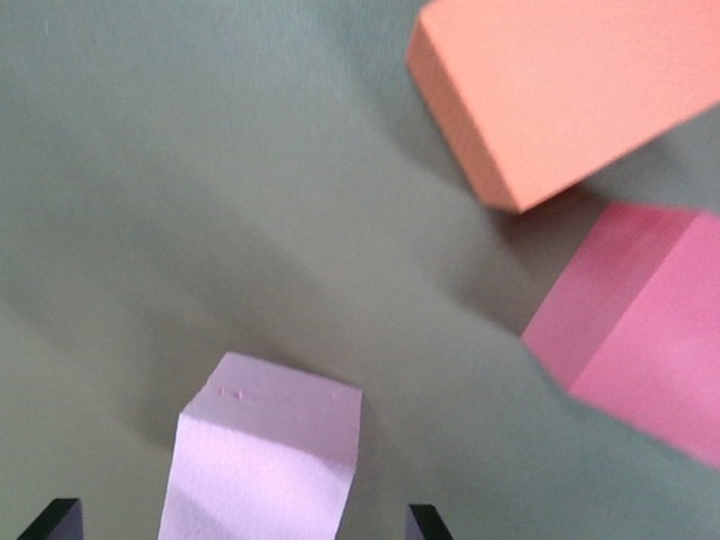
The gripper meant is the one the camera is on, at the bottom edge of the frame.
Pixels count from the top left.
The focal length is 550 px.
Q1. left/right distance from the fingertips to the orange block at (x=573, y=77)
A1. 0.085 metres right

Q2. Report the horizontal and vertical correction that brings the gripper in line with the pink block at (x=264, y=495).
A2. 0.005 metres right; 0.004 metres up

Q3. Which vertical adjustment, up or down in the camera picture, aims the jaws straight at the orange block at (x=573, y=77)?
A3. Up

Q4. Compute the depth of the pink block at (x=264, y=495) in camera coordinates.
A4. 0.180 metres

